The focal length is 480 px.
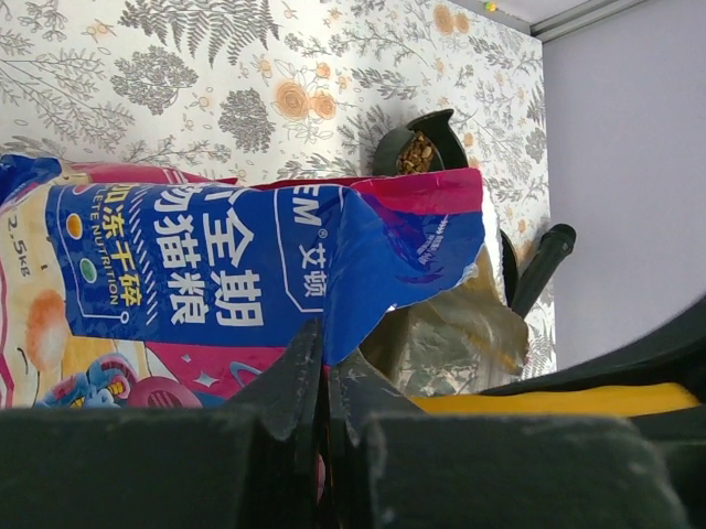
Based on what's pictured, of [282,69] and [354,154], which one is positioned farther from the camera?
[354,154]

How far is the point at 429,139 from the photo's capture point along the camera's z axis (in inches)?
22.48

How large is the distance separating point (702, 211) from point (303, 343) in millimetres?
755

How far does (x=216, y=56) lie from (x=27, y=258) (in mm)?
299

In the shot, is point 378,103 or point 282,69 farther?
point 378,103

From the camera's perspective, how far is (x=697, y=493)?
0.17 metres

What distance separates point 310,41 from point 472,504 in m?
0.54

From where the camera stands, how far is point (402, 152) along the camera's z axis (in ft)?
1.66

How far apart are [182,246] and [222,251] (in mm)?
17

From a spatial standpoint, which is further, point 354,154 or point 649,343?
point 354,154

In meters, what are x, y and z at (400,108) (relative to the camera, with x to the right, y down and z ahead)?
(0.058, -0.193, 0.591)

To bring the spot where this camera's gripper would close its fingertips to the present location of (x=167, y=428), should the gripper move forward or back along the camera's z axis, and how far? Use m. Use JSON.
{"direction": "back", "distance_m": 0.117}

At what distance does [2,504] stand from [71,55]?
16.77 inches

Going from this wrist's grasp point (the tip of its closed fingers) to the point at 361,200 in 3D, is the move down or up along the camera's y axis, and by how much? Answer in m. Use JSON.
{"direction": "up", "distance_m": 0.040}

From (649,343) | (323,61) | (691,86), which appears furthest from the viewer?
(691,86)

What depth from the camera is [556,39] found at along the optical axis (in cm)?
81.1

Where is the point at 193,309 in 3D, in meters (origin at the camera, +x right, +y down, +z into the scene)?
(-0.059, 0.016, 0.172)

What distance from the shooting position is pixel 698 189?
2.228 ft

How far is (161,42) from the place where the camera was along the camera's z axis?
15.95 inches

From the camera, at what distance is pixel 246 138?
0.46 metres

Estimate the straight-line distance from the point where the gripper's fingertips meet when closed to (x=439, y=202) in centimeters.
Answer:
5.4

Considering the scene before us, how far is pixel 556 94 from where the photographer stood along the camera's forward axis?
81.8 cm

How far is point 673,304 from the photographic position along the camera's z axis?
709 millimetres

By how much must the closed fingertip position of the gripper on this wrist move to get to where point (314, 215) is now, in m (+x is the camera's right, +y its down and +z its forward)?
(-0.003, -0.036, 0.003)

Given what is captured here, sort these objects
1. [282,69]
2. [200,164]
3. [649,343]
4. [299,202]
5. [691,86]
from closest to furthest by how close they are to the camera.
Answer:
[299,202]
[649,343]
[200,164]
[282,69]
[691,86]

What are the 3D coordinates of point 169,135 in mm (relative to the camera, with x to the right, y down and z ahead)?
(-161, -113, 407)

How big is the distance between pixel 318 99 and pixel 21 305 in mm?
374
